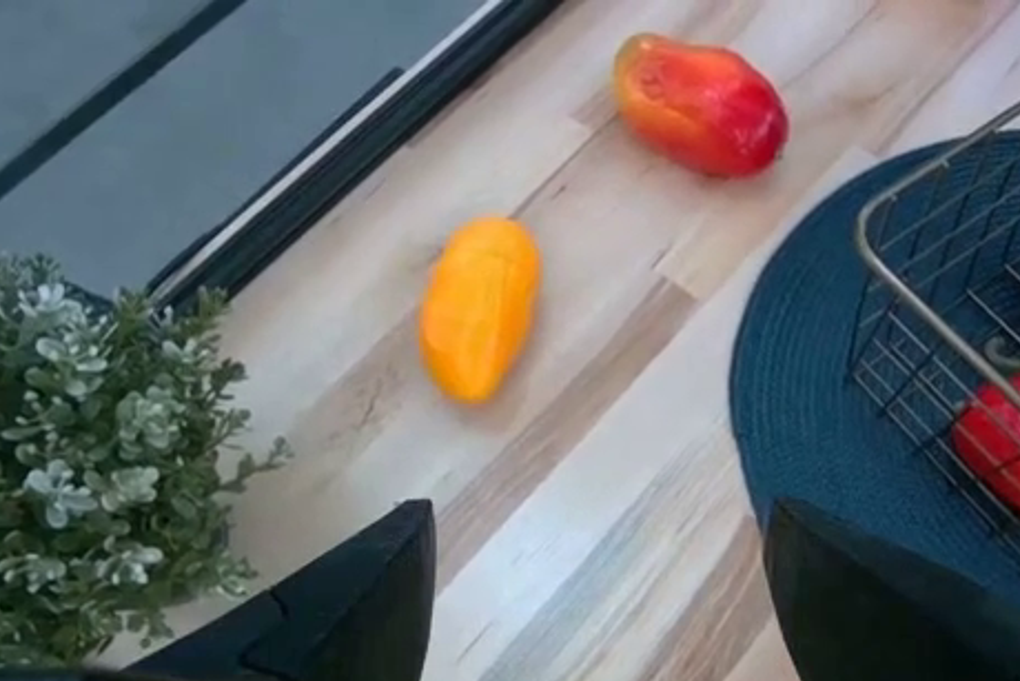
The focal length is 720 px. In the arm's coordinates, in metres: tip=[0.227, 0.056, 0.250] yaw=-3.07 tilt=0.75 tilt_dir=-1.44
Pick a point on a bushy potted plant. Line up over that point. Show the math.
Bushy potted plant: pixel (29, 422)
Spot straight below the gripper: (588, 656)
Gap right in the picture ≈ -0.179 m
Gap up in the picture ≈ 0.060 m
Picture right, in the arm's axes = (cos(yaw), sin(yaw)) = (cos(-3.07), sin(-3.07)) = (-0.997, -0.072)
Picture up, in the arm's axes = (-sin(yaw), cos(yaw)) = (0.072, -0.997)
Move = gap right × picture right + gap up × picture up = -0.179 × (-0.997, -0.072) + 0.060 × (0.072, -0.997) = (0.183, -0.047) m
New position = tip + move = (0.227, 0.056) + (0.183, -0.047) = (0.410, 0.009) m
Length of the move = √(0.183² + (-0.047)²) = 0.189 m
Already lined up (within 0.02 m)? 0.189 ≥ 0.02, so no
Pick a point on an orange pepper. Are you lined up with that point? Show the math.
Orange pepper: pixel (477, 302)
Spot straight below the gripper: (588, 656)
Gap right in the picture ≈ -0.053 m
Gap up in the picture ≈ 0.172 m
Picture right, in the arm's axes = (cos(yaw), sin(yaw)) = (cos(-3.07), sin(-3.07)) = (-0.997, -0.072)
Picture up, in the arm's axes = (-sin(yaw), cos(yaw)) = (0.072, -0.997)
Move = gap right × picture right + gap up × picture up = -0.053 × (-0.997, -0.072) + 0.172 × (0.072, -0.997) = (0.065, -0.168) m
New position = tip + move = (0.227, 0.056) + (0.065, -0.168) = (0.292, -0.112) m
Length of the move = √(0.065² + (-0.168)²) = 0.180 m
Lined up (within 0.02 m)? 0.180 ≥ 0.02, so no
